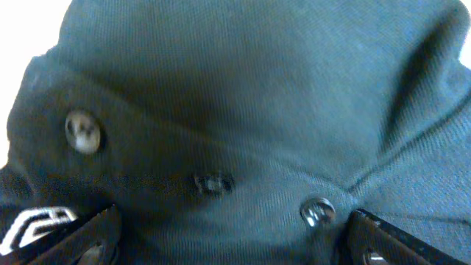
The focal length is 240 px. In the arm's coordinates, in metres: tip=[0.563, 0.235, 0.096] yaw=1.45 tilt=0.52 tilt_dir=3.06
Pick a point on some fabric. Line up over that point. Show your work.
Fabric: at (299, 95)
Where the gripper would land: (233, 217)
Error right in the image ≈ 0.025 m
Error up in the image ≈ 0.048 m
Image right, in the arm's axes = (cos(yaw), sin(yaw)) = (cos(1.45), sin(1.45)) = (0.121, 0.993)
Image up, in the arm's axes = (-sin(yaw), cos(yaw)) = (-0.993, 0.121)
Move = error right × image right + error up × image up = 0.025 × (0.121, 0.993) + 0.048 × (-0.993, 0.121) = (-0.045, 0.031) m
New position = tip + move = (0.563, 0.235) + (-0.045, 0.031) = (0.518, 0.266) m
Length of the move = √((-0.045)² + 0.031²) = 0.055 m
Already lined up (within 0.02 m)? 0.055 ≥ 0.02, so no
